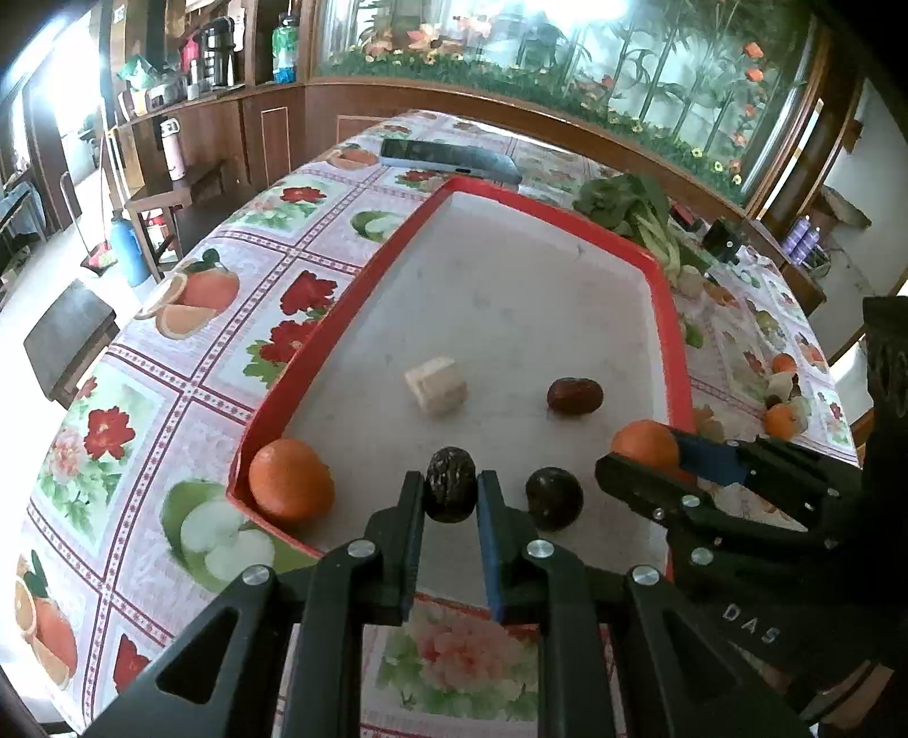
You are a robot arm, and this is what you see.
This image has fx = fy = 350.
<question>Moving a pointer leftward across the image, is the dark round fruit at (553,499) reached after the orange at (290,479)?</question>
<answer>No</answer>
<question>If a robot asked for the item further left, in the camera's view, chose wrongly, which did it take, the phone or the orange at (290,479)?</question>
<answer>The phone</answer>
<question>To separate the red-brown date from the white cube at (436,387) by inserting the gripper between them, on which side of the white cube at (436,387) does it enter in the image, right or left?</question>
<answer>Right</answer>
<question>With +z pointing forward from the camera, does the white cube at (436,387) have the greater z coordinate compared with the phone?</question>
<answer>No</answer>
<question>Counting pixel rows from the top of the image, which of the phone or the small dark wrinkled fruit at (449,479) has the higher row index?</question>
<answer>The small dark wrinkled fruit</answer>
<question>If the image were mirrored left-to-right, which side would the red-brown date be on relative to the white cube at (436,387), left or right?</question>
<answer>Left</answer>
